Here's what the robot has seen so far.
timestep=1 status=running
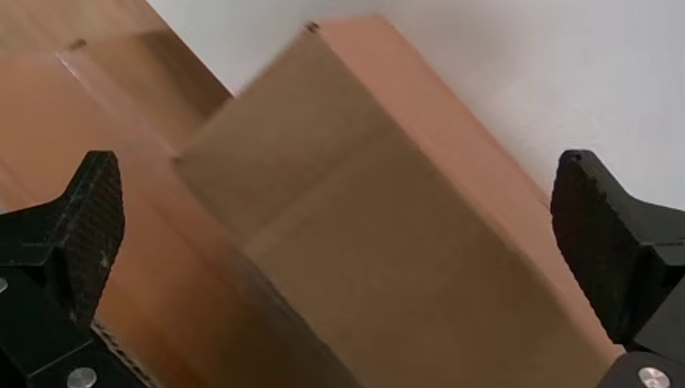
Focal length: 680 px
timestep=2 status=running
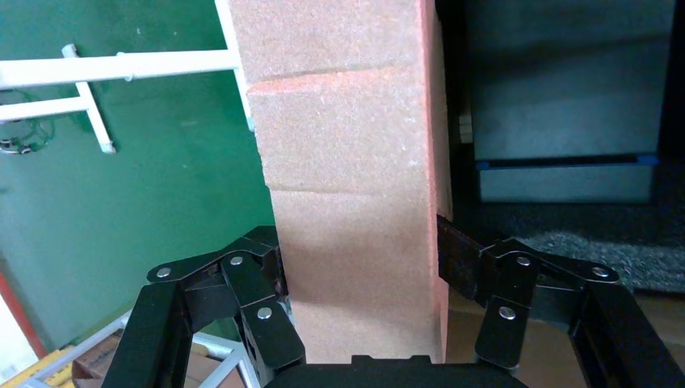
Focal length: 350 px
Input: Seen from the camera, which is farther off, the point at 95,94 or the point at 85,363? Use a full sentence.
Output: Of the pair the point at 95,94 and the point at 85,363, the one farther out is the point at 95,94.
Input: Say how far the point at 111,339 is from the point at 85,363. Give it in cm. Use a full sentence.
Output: The point at 111,339 and the point at 85,363 are 13.4 cm apart.
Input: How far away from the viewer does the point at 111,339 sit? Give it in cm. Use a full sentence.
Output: The distance between the lens and the point at 111,339 is 150.6 cm.
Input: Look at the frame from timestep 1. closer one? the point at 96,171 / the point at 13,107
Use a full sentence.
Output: Looking at the point at 96,171 and the point at 13,107, what sits nearer the lens is the point at 96,171.
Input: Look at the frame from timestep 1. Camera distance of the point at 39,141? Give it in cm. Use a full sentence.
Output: The depth of the point at 39,141 is 22.5 cm.
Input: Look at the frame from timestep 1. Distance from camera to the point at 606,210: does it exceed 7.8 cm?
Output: Yep
